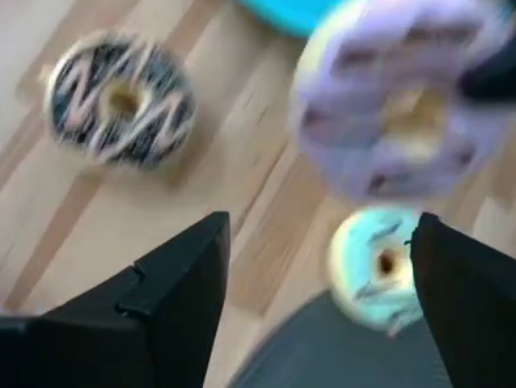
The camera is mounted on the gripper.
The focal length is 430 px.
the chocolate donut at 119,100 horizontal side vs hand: left
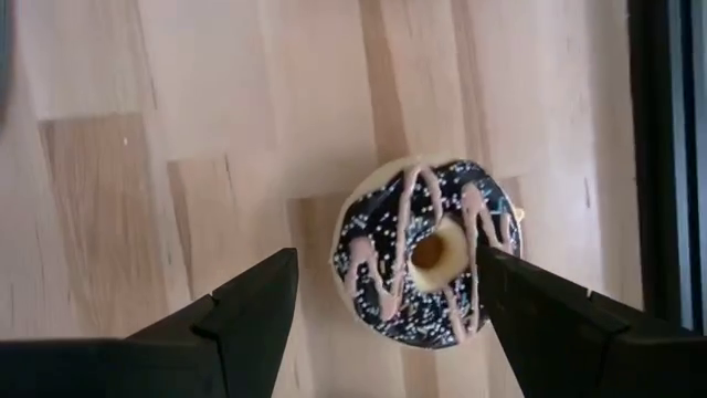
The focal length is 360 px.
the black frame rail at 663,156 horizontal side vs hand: right
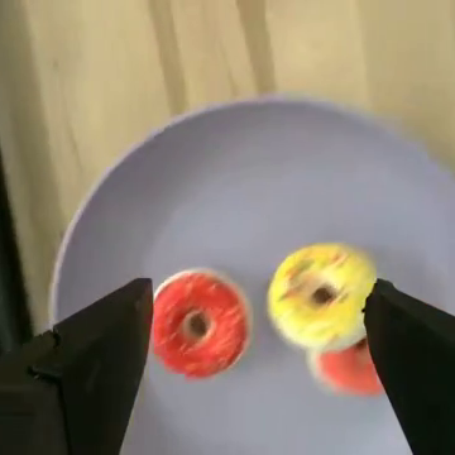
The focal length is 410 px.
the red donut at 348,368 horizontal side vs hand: right
